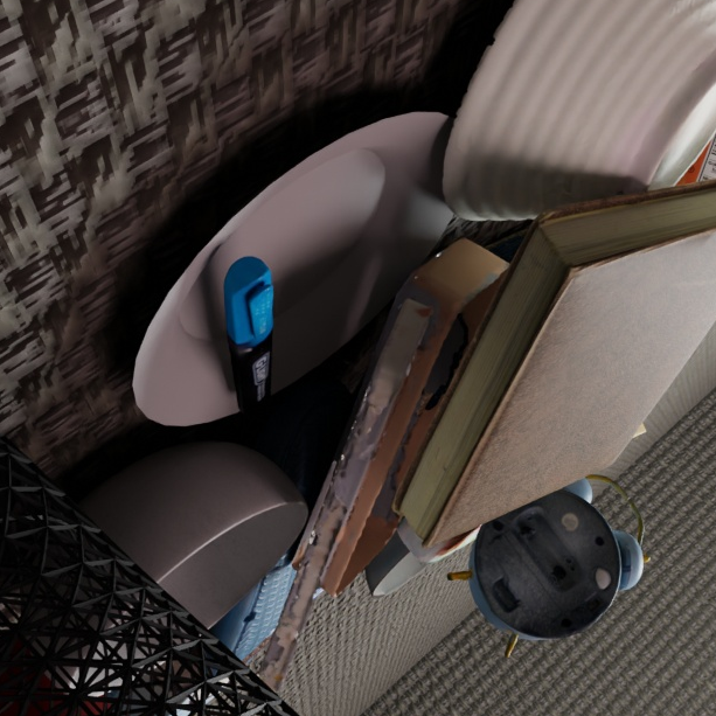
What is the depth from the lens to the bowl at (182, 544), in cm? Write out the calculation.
Opposite edges: (133, 462), (257, 586)
Physical size across the line of sight ≈ 8.2 cm
Size in pixels = √((257 - 133)² + (586 - 462)²) = 175 px
Focal length ≈ 1070 px
Depth = focal length × physical size / size in pixels = 1070 × 8.2 / 175 = 50.1 cm
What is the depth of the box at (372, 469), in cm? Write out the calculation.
Opposite edges: (469, 242), (274, 690)
Physical size across the line of sight ≈ 24.6 cm
Size in pixels = √((469 - 274)² + (690 - 242)²) = 489 px
Depth = focal length × physical size / size in pixels = 1070 × 24.6 / 489 = 53.8 cm
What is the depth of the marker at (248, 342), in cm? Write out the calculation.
Opposite edges: (248, 255), (248, 411)
Physical size across the line of sight ≈ 6.2 cm
Size in pixels = 411 - 255 = 156 px
Depth = focal length × physical size / size in pixels = 1070 × 6.2 / 156 = 42.5 cm
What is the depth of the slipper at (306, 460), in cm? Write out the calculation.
Opposite edges: (323, 378), (229, 651)
Physical size across the line of sight ≈ 16.8 cm
Size in pixels = √((323 - 229)² + (651 - 378)²) = 289 px
Depth = focal length × physical size / size in pixels = 1070 × 16.8 / 289 = 62.2 cm
